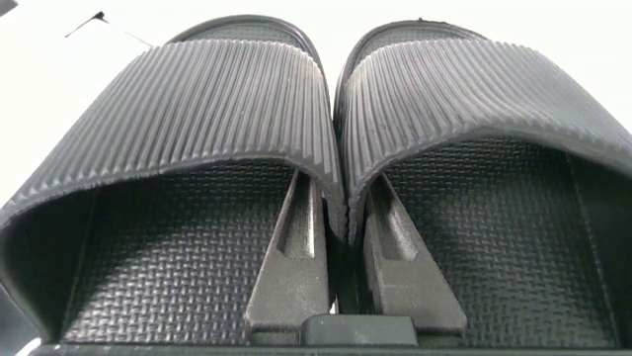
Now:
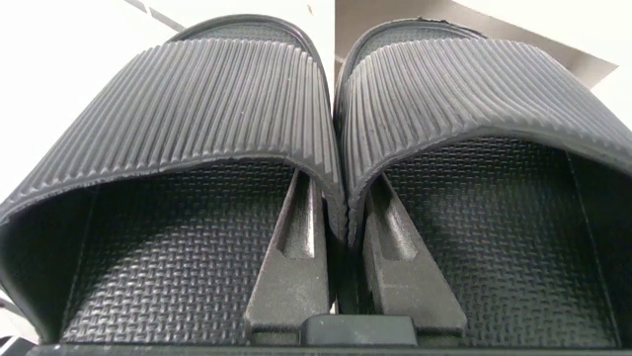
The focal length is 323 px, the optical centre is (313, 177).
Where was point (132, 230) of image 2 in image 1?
on the gripper
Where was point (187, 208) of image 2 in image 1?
moved
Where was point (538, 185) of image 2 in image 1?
moved
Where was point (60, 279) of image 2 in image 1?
on the gripper
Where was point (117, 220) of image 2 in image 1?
on the gripper
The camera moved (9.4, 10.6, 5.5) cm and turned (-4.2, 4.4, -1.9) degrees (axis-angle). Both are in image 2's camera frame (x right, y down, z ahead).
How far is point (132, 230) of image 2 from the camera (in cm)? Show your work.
Match in image 1: it moves with the camera, so can't triangulate
Depth ≈ 10.8 cm
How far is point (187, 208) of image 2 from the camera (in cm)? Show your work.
Match in image 1: it moved, so can't triangulate
Depth ≈ 12.2 cm
